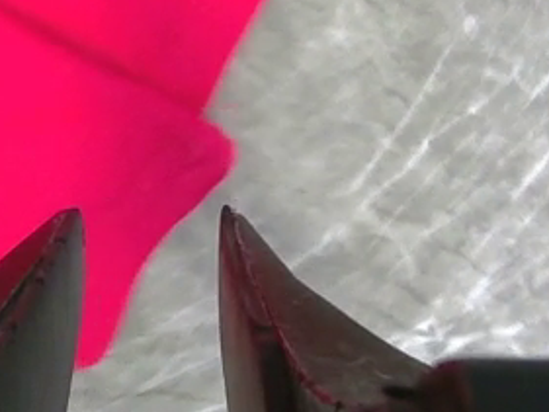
### Checking: how far is the spot at pixel 491,159 from my camera right now?
284 mm

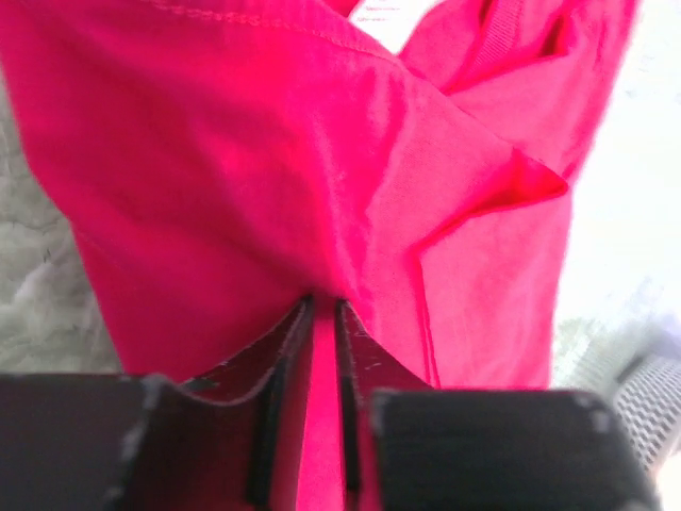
### Checking: how far is the spot at pixel 596,104 from my camera right now?
236 mm

